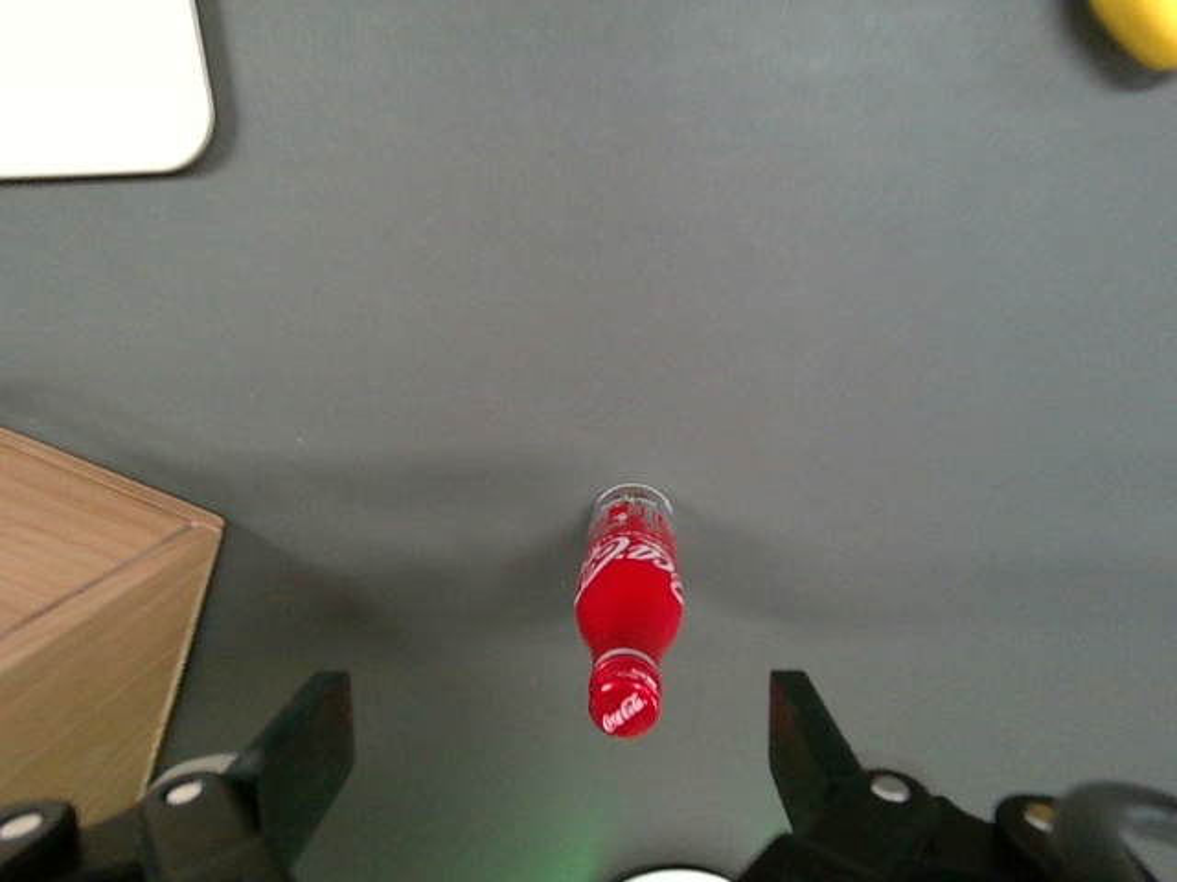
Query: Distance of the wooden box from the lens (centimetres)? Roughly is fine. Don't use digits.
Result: thirty-six centimetres
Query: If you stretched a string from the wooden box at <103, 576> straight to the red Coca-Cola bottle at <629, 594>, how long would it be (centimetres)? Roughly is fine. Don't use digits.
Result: twenty-seven centimetres
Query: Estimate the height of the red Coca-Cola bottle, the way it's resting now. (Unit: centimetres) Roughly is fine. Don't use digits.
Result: nineteen centimetres
